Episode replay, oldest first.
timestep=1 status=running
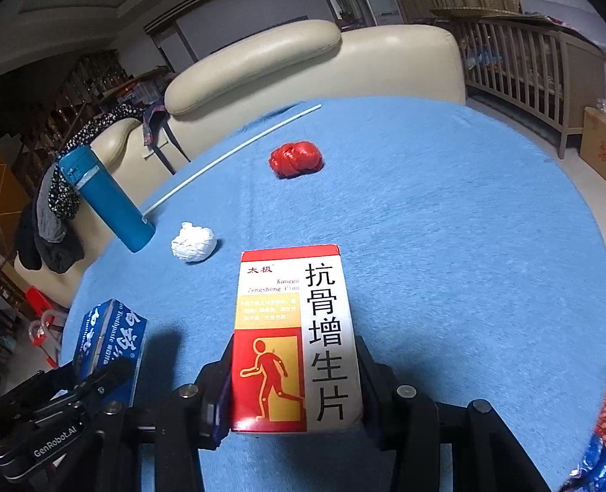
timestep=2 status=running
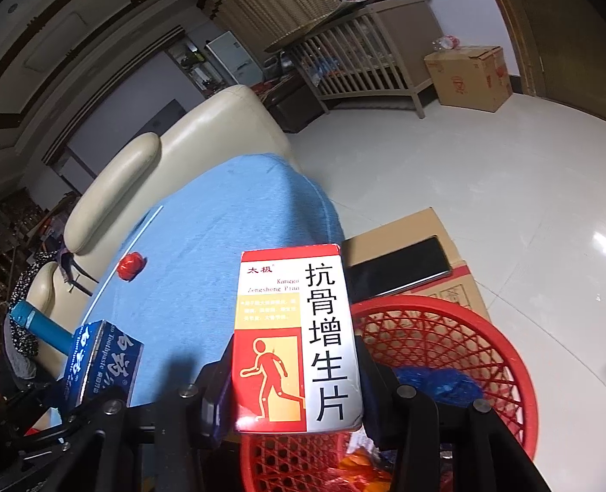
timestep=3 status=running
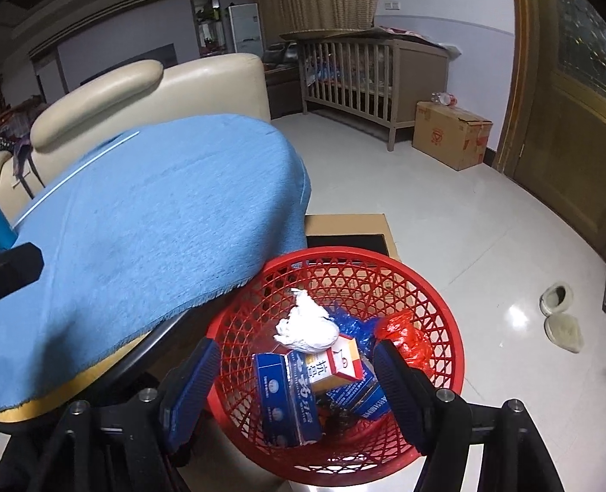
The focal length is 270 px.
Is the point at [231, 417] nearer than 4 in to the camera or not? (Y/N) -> N
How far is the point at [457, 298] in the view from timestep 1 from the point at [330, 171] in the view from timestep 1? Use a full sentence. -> The straight-line distance between the point at [457, 298] in the view from timestep 1 and the point at [330, 171] in the view from timestep 1 is 9.5 in.
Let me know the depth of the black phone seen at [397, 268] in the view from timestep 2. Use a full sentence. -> From the lens, the black phone seen at [397, 268] in the view from timestep 2 is about 14.8 in away.
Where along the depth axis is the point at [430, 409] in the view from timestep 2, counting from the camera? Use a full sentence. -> The distance from the camera to the point at [430, 409] in the view from timestep 2 is 2.4 in.
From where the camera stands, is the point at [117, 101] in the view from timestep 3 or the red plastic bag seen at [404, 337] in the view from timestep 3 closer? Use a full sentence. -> For the point at [117, 101] in the view from timestep 3 versus the red plastic bag seen at [404, 337] in the view from timestep 3, closer to the camera is the red plastic bag seen at [404, 337] in the view from timestep 3.
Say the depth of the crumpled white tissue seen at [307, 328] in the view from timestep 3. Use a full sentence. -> The photo places the crumpled white tissue seen at [307, 328] in the view from timestep 3 at a depth of 8.4 in.
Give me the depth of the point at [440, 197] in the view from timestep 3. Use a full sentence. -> Along the camera's viewing axis, the point at [440, 197] in the view from timestep 3 is 52.9 in out.
